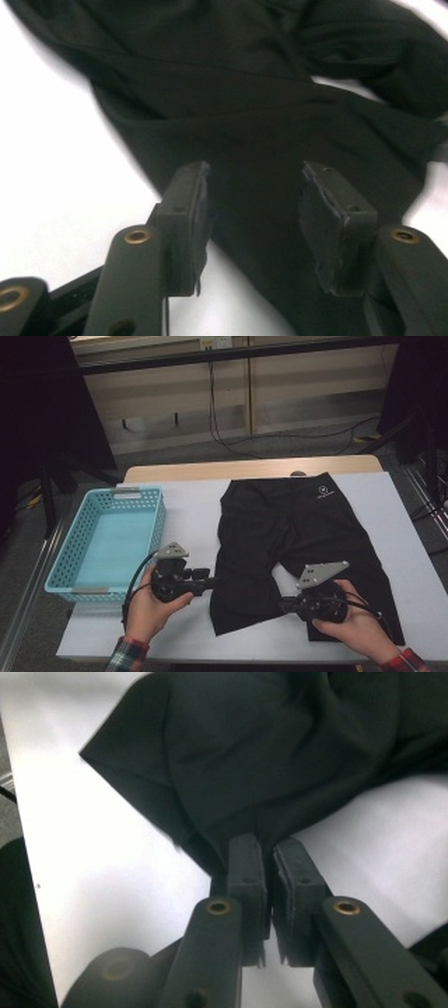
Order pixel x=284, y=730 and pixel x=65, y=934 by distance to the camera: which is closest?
Pixel x=65, y=934

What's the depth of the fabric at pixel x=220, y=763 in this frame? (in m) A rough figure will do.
0.17 m

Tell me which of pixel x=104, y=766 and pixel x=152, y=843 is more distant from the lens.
Pixel x=104, y=766

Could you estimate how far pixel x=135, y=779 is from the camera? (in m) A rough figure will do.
0.18 m

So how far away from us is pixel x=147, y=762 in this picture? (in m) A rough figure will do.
0.18 m

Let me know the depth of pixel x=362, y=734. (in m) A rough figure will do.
0.16 m

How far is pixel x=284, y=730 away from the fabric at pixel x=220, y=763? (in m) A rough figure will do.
0.04 m

